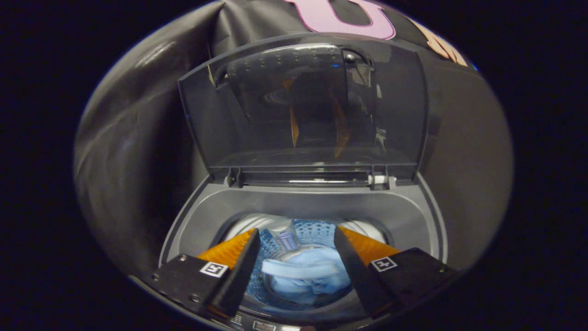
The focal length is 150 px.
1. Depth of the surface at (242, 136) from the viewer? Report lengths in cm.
39.5
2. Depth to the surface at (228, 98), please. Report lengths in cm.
33.5
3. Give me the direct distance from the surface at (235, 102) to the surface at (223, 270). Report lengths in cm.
42.0
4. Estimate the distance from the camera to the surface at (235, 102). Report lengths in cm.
34.4
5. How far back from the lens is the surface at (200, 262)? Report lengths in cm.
6.6
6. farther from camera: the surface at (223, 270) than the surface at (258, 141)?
no
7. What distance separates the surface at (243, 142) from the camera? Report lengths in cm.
40.5
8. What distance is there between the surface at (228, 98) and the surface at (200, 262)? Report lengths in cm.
42.0
